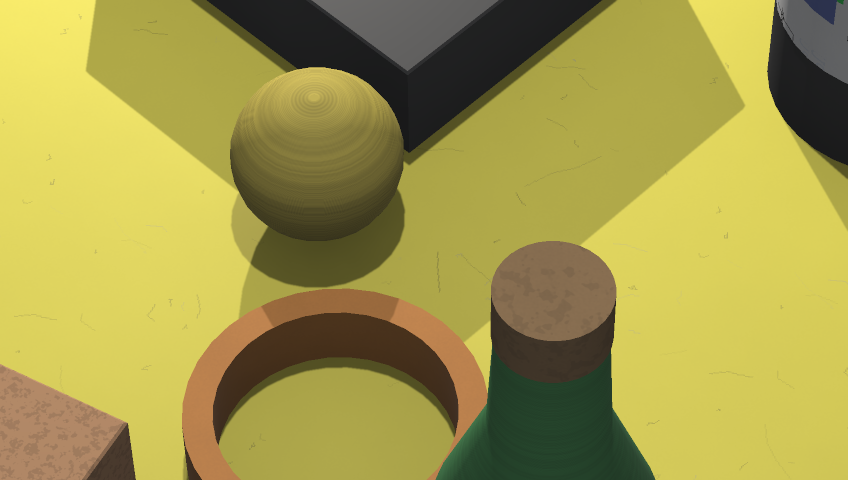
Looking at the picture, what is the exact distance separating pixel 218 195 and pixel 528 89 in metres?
0.114

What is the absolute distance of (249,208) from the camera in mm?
1077

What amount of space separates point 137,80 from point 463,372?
0.181 metres

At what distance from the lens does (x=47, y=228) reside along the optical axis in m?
1.098

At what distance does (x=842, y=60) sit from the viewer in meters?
1.074

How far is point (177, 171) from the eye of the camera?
1.113 meters

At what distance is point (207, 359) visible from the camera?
3.396 ft

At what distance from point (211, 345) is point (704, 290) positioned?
6.46 inches

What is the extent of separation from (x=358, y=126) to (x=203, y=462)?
0.123 meters

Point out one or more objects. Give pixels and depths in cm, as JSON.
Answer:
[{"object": "ball", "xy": [317, 154], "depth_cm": 105.2}]

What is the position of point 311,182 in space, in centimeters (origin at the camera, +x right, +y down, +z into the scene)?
(-3.6, -1.8, 105.3)

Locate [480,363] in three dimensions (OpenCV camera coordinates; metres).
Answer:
(0.018, 0.040, 1.063)

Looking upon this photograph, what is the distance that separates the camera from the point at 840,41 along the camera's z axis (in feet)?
3.506

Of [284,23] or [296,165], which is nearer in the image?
[296,165]

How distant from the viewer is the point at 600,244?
1092 millimetres

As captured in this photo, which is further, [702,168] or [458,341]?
[702,168]

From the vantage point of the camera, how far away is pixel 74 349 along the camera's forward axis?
1.068 meters

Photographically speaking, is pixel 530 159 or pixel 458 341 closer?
pixel 458 341
